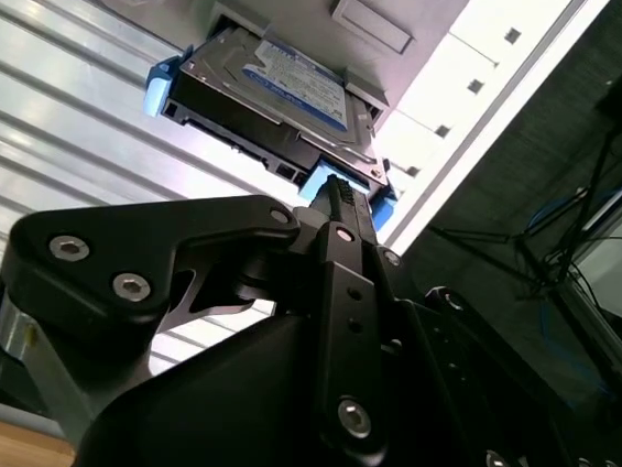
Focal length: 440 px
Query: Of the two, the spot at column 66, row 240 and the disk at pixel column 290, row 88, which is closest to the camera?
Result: The spot at column 66, row 240
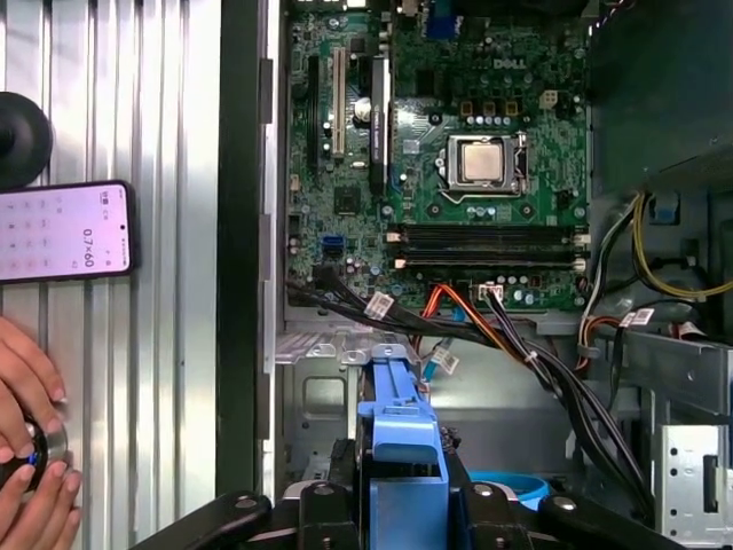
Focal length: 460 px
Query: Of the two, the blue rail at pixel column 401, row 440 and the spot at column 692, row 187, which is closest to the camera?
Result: The blue rail at pixel column 401, row 440
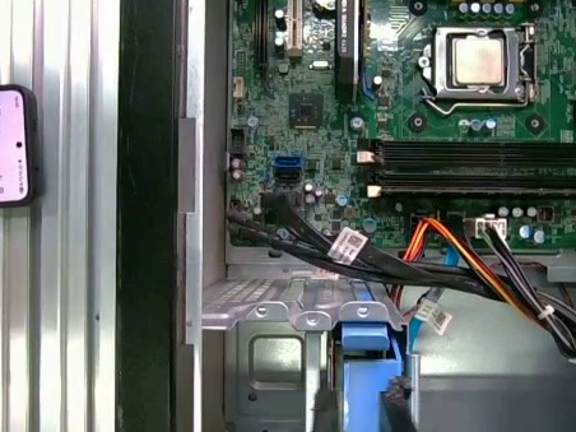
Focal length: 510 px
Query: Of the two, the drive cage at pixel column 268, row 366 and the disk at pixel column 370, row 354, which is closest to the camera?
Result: The disk
